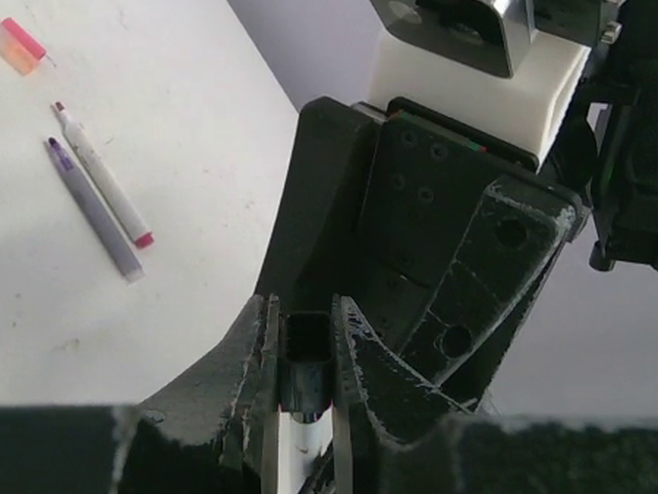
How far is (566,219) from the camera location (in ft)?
0.486

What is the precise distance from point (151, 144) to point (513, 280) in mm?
349

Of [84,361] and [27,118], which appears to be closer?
[84,361]

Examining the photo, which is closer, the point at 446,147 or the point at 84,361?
the point at 446,147

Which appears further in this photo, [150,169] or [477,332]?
[150,169]

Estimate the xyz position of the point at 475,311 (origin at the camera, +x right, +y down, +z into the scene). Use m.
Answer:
(0.040, 0.018, 0.158)

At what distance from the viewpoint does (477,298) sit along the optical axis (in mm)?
157

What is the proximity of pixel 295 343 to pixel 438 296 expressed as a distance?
50mm

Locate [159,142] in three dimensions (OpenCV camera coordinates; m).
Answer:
(-0.132, -0.081, 0.442)

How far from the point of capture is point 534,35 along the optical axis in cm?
15.0

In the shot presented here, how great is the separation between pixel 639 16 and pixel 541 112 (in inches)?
3.08

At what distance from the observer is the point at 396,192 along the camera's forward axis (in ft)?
0.585

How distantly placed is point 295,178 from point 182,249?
251 millimetres

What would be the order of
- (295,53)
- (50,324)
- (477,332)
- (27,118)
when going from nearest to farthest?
(477,332)
(50,324)
(27,118)
(295,53)

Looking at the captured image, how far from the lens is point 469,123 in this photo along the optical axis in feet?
0.562

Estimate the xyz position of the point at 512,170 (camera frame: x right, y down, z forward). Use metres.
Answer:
(0.050, -0.021, 0.159)

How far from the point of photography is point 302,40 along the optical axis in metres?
0.660

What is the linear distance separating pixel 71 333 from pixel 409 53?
0.244m

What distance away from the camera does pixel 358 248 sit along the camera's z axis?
0.634 feet

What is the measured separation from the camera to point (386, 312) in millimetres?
195

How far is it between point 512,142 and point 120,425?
15.1 centimetres

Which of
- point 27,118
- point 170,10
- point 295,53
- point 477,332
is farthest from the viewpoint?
point 295,53

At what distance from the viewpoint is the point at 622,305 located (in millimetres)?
625
